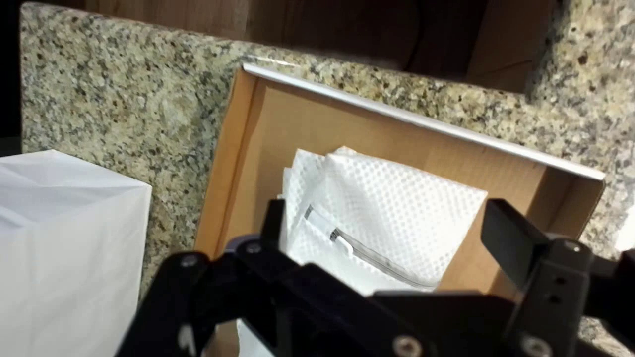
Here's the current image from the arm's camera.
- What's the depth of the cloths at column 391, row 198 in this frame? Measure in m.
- 0.309 m or so.
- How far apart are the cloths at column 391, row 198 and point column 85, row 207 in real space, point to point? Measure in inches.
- Somewhere around 11.1 in.
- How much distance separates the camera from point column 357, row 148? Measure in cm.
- 36.3 cm from the camera.
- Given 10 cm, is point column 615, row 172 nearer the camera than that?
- No
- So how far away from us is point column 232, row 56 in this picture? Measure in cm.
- I'd say 37.6 cm.
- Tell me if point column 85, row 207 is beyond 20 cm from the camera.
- Yes
